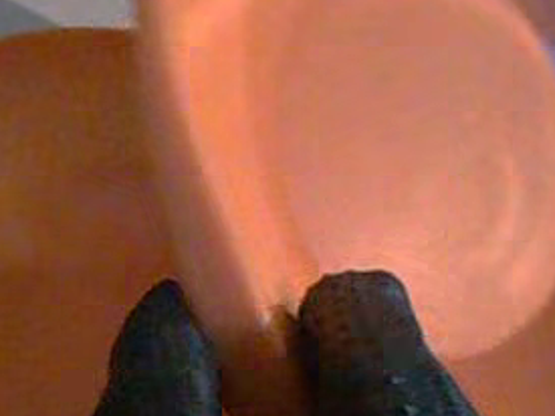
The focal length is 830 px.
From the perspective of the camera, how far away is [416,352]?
7.6 centimetres

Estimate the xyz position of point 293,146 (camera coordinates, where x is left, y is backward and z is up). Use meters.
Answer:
(-0.002, -0.133, 0.010)

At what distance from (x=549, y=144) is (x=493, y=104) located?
1.5 cm

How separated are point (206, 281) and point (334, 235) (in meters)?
0.052

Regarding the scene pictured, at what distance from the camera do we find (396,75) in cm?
14.9

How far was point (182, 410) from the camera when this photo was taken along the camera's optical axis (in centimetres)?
6.9

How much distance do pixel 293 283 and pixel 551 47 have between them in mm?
101

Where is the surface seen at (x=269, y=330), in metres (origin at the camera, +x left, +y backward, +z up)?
(0.001, -0.085, -0.013)

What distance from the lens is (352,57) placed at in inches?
5.64

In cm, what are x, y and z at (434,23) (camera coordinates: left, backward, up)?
(-2.8, -15.6, 3.4)

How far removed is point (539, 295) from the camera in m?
0.158

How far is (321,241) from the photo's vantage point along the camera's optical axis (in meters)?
0.132

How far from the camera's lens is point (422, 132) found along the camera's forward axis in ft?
0.493

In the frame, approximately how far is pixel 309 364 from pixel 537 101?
103mm

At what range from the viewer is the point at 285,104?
0.435 ft

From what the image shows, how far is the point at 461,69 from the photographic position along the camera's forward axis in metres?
0.158
